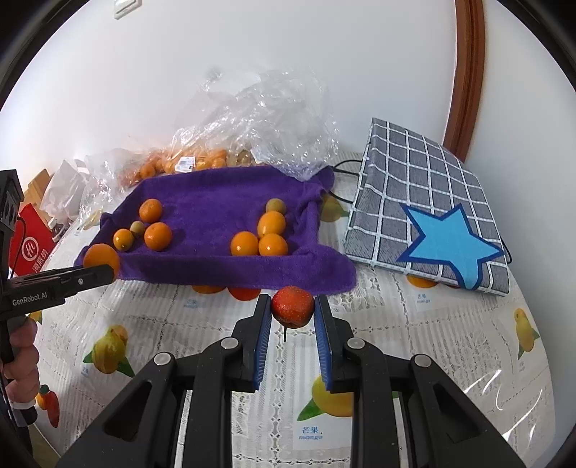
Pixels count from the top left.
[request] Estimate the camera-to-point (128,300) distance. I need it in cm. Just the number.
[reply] 21.2
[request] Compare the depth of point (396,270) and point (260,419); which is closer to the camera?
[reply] point (260,419)
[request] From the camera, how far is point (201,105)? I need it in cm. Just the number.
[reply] 40.6
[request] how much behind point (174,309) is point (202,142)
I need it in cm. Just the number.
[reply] 22.1
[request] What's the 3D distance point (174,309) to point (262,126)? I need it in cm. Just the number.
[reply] 33.5
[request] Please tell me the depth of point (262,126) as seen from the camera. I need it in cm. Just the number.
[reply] 36.5
